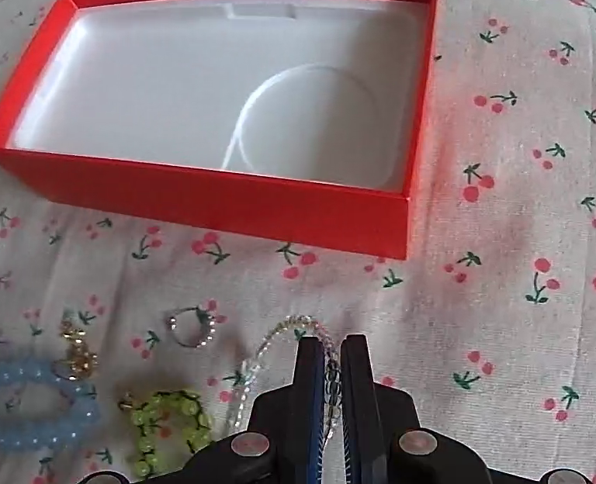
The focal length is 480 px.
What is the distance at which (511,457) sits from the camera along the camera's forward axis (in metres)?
0.139

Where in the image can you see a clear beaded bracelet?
[272,349]

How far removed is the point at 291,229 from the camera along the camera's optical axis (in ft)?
0.574

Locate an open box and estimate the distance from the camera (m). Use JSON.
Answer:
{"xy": [207, 191], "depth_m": 0.159}

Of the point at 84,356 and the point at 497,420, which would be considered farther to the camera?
the point at 84,356

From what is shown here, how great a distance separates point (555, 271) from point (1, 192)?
10.83 inches

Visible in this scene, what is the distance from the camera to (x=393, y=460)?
2.99 inches

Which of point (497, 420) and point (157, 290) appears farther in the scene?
point (157, 290)

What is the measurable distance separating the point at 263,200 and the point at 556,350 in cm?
11.5

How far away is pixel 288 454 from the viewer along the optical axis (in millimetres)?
80

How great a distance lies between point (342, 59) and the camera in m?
0.172

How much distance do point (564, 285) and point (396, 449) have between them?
0.116m

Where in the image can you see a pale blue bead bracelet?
(24, 413)

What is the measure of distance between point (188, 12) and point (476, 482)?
206 millimetres

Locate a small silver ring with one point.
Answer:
[192, 328]

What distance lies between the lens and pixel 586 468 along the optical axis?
12.9cm

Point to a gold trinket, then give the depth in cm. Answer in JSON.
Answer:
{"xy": [77, 351], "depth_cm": 19.2}

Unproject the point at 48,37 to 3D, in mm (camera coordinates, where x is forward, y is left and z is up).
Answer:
(198, 126, 99)

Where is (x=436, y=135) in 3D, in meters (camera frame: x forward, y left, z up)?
(0.195, -0.059, 0.046)

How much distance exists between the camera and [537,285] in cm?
16.0

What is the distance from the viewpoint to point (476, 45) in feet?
0.660
